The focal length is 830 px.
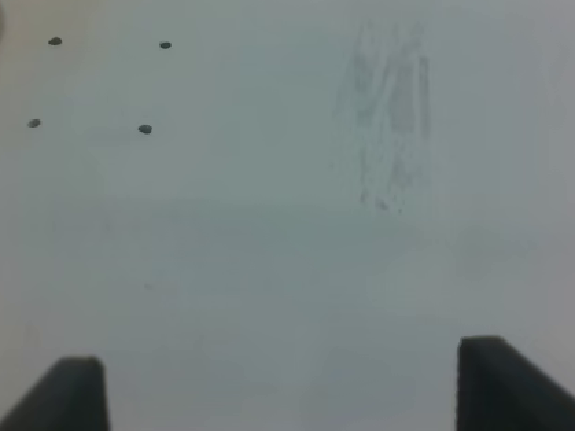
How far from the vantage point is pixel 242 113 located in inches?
16.81

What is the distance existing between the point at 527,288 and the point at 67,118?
23.6 centimetres

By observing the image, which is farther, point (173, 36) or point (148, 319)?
point (173, 36)

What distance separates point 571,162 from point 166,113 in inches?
7.93

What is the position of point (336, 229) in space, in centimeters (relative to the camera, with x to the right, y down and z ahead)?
(2.3, 0.7, 38.8)

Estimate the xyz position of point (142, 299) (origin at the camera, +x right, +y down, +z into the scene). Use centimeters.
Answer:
(-6.4, 3.7, 36.5)

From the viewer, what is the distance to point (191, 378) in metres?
0.35

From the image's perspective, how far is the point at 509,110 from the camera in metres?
0.43

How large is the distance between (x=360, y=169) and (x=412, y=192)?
0.03 metres

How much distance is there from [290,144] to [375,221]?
6.0 centimetres

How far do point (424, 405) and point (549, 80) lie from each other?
0.649 ft

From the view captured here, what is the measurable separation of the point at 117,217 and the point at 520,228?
0.19 m

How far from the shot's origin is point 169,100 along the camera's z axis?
0.43 m

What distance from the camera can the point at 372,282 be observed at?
37.4 cm

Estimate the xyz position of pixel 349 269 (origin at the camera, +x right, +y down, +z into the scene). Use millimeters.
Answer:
(27, 24, 377)

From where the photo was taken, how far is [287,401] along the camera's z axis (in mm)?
342

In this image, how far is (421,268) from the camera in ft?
1.24

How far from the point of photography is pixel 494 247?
1.265 ft

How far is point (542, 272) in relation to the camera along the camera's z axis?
379 millimetres

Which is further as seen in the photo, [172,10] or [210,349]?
[172,10]
